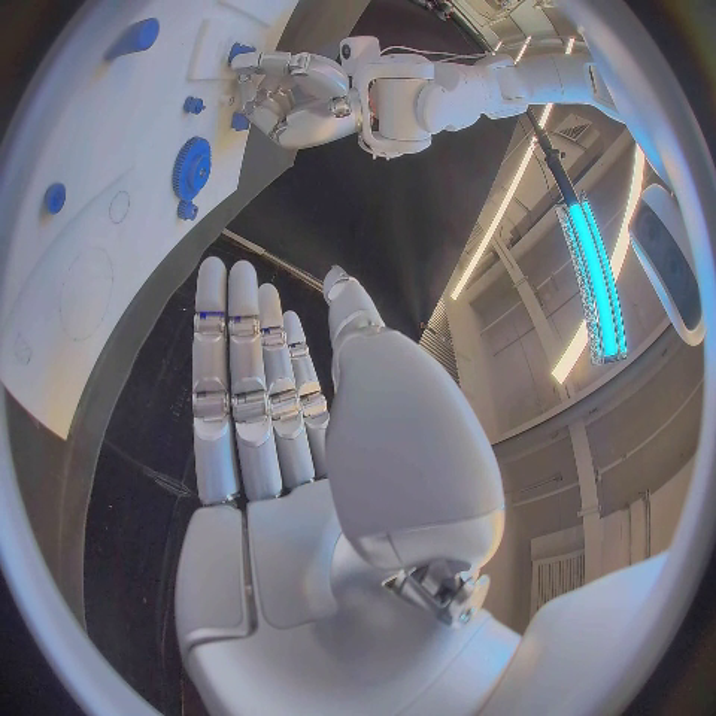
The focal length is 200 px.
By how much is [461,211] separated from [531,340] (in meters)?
1.95

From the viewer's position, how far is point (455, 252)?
3.823ft

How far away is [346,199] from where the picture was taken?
0.93 m

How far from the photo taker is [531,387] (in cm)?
179.2

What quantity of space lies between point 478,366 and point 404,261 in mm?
1544

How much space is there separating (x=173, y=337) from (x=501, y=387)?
296.0 cm

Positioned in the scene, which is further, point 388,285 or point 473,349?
point 473,349

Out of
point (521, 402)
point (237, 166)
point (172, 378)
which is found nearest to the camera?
point (237, 166)

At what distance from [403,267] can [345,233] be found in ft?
1.31

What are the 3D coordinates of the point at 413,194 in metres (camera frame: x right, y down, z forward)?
(0.351, -0.728, 0.957)

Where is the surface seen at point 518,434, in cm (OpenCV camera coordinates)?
(159.7, 59.8, 147.3)

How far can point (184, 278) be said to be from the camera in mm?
240

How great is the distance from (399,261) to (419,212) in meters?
0.27

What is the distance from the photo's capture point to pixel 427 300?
4.322 ft

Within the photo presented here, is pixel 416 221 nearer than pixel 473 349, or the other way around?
pixel 416 221

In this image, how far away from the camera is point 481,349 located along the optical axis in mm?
2245

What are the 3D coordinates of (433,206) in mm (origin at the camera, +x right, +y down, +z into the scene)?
(483, -708, 1001)

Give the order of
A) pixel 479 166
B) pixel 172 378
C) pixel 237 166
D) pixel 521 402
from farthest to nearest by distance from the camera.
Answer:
1. pixel 521 402
2. pixel 479 166
3. pixel 172 378
4. pixel 237 166

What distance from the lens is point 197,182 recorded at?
153 millimetres

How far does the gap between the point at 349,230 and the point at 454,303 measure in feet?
5.55

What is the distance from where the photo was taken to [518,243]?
2.15 m

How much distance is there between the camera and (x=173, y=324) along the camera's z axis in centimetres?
59.8
